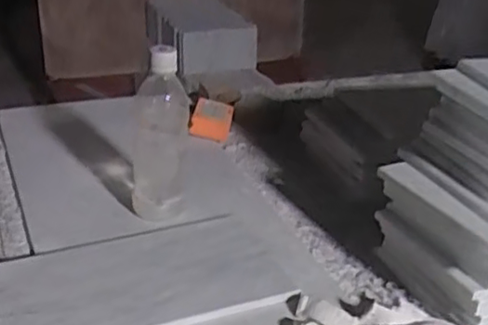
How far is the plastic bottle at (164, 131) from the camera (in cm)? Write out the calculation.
Opposite edges: (164, 45), (158, 220)
True size ≈ 21.0 cm
Size in pixels = sqrt((164 - 158)^2 + (220 - 45)^2) = 175 px
Focal length ≈ 650 px
Distance = focal length * true size / size in pixels = 650 * 21.0 / 175 = 78.0 cm
